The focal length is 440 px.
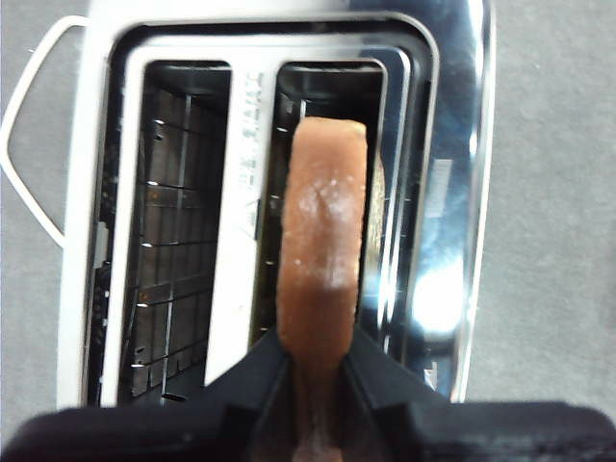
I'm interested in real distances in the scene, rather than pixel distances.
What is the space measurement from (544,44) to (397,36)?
0.20 metres

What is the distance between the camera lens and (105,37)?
168 mm

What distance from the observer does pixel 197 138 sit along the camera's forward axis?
204mm

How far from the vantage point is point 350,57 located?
0.469 feet

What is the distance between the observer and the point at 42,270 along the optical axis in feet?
1.37

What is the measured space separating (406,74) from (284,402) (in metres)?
0.10

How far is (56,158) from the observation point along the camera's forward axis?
40.7 cm

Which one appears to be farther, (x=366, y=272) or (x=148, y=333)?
(x=148, y=333)

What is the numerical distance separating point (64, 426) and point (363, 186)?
0.07 meters

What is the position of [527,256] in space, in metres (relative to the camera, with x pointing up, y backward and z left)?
(-0.017, -0.295, -0.143)

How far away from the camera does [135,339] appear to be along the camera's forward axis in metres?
0.18

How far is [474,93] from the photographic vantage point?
133 mm

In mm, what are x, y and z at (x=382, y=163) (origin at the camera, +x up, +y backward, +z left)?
(22, -139, -21)

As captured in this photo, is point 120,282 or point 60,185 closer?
point 120,282

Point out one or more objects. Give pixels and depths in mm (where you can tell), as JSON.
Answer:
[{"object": "slice", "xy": [322, 231], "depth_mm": 87}, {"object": "white cord", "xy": [7, 126]}]

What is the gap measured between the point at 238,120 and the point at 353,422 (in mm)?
110

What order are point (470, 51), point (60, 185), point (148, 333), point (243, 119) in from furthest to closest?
point (60, 185) > point (148, 333) > point (243, 119) > point (470, 51)

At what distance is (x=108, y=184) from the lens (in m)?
0.17
